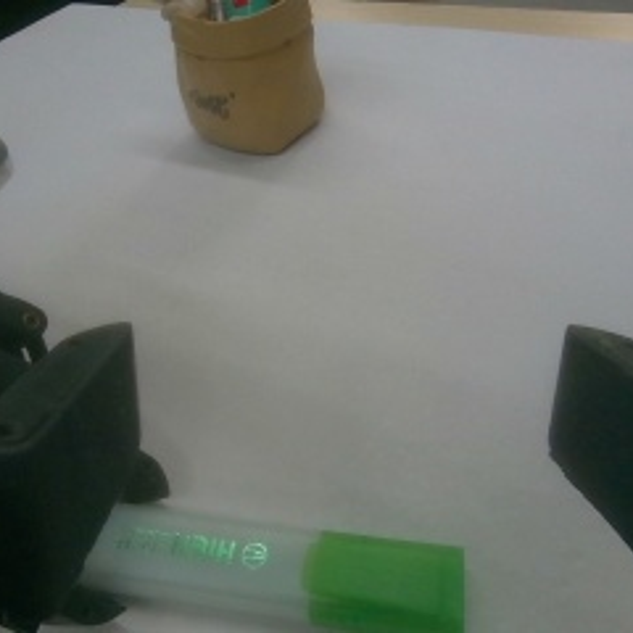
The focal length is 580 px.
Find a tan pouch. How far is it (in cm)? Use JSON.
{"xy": [251, 85], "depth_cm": 30.3}
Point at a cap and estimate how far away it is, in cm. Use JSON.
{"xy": [386, 581], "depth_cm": 14.9}
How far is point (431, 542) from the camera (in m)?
0.169
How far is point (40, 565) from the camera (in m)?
0.066
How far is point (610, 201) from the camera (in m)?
0.259
